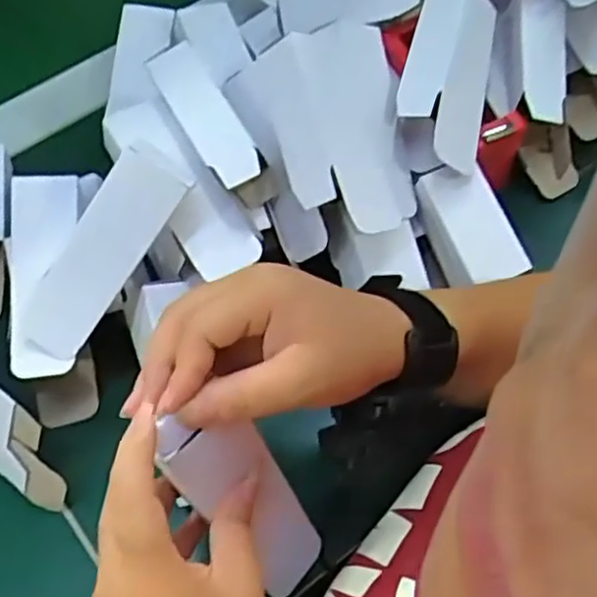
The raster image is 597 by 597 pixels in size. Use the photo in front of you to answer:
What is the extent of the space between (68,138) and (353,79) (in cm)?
23.8

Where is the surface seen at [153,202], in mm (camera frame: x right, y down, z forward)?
(-84, -55, 430)

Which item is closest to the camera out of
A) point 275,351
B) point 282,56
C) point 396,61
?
point 275,351

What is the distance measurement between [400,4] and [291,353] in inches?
13.29

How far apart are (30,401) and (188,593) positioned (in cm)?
20.2

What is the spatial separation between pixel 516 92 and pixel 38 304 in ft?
1.14

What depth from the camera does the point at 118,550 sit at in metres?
0.28

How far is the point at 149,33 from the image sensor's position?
24.19 inches

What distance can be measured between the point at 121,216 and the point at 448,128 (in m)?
0.21

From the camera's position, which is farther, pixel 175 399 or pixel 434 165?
pixel 434 165

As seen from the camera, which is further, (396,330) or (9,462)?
(9,462)

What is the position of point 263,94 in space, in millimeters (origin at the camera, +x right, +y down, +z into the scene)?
(-23, -134, 491)

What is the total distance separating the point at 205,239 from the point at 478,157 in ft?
0.62

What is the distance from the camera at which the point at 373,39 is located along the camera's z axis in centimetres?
50.5

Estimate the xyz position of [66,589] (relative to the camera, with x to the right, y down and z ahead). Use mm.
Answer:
(-161, 202, 514)

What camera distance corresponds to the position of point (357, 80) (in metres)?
0.53

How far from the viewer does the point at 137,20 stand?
2.003 feet

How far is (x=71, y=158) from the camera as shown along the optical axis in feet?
2.01

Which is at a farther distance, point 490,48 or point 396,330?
point 490,48

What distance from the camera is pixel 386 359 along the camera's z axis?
33.0 centimetres

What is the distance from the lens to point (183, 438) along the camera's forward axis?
1.039 ft

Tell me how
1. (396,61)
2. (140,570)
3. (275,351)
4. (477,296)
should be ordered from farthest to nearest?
(396,61), (477,296), (275,351), (140,570)

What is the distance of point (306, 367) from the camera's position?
311 millimetres
